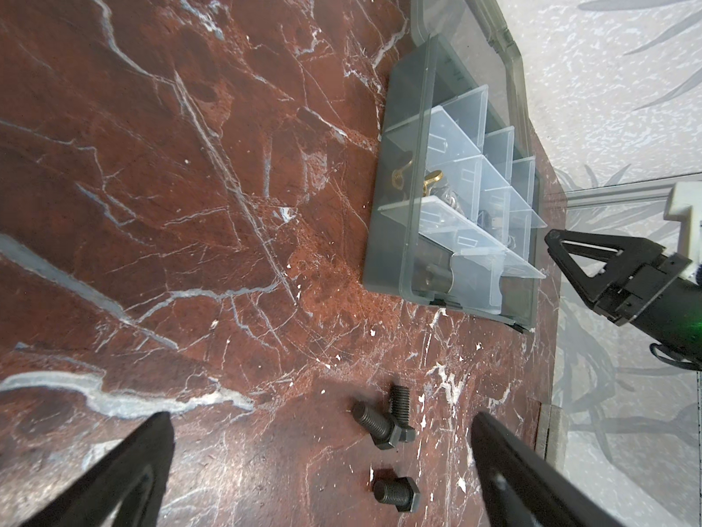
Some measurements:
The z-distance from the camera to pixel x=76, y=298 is 11.8 centimetres.
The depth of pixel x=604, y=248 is 35.0 centimetres.
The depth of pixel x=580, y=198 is 77.9 centimetres.
